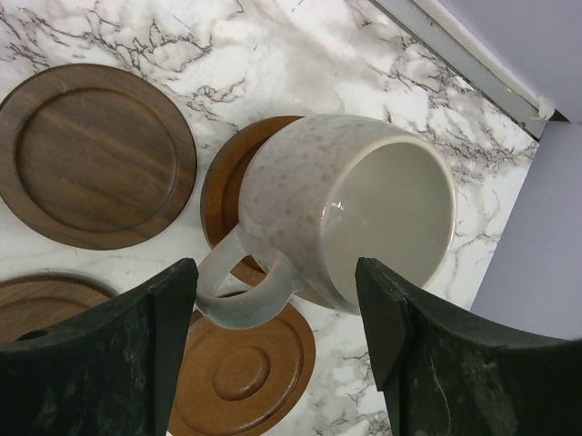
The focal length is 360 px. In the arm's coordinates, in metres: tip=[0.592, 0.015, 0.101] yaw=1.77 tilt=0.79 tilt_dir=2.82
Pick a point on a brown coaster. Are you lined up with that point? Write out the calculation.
Brown coaster: pixel (97, 152)
Spot straight below the gripper: (276, 263)
Error right in the image ≈ -0.061 m
Error up in the image ≈ 0.045 m
Image right, in the arm's axes = (cos(yaw), sin(yaw)) = (cos(1.77), sin(1.77)) = (-0.198, 0.980)
Image up, in the arm's axes = (-sin(yaw), cos(yaw)) = (-0.980, -0.198)
Move = error right × image right + error up × image up = -0.061 × (-0.198, 0.980) + 0.045 × (-0.980, -0.198) = (-0.032, -0.069) m
Goal = tip + move = (0.592, 0.015) + (-0.032, -0.069) = (0.560, -0.054) m
Distance to move = √((-0.032)² + (-0.069)²) = 0.076 m
Lined up (within 0.02 m)? 0.076 ≥ 0.02, so no
